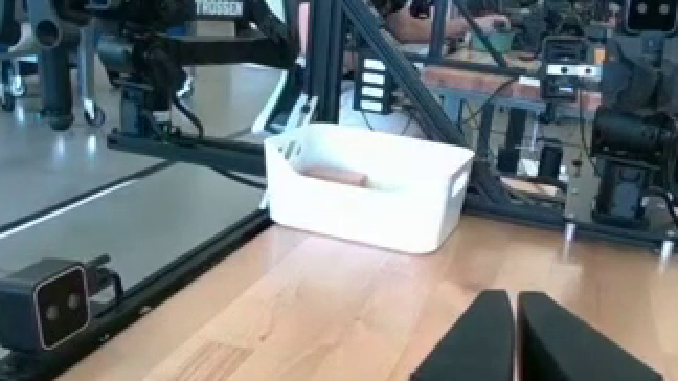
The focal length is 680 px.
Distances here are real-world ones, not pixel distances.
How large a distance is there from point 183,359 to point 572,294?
13.36 inches

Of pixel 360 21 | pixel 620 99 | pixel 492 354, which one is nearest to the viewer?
pixel 492 354

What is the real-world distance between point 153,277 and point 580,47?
41.1 cm

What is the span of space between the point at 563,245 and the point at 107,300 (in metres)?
0.452

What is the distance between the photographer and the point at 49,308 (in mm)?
432

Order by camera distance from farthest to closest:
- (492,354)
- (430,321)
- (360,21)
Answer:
(360,21) > (430,321) > (492,354)

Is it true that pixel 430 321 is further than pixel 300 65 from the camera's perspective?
No

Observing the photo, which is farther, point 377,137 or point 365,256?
point 377,137

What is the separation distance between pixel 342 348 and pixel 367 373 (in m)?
0.037

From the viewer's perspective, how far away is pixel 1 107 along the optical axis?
4408mm

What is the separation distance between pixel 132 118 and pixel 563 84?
523 millimetres

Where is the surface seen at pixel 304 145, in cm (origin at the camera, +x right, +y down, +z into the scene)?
(-3.6, -5.1, 78.8)

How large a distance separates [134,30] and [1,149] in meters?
3.170

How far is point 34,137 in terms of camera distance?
3.893 metres

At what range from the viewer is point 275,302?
21.27 inches

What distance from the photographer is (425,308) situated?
541 mm

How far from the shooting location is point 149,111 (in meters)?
0.859

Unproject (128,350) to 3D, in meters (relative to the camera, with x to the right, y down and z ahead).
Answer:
(-0.136, 0.106, 0.464)

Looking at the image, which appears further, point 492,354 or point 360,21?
point 360,21

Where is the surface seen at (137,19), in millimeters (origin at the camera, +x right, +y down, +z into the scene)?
(-220, -189, 796)

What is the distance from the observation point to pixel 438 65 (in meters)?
1.917

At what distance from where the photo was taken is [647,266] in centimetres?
65.9

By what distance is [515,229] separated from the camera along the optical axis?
2.418 feet
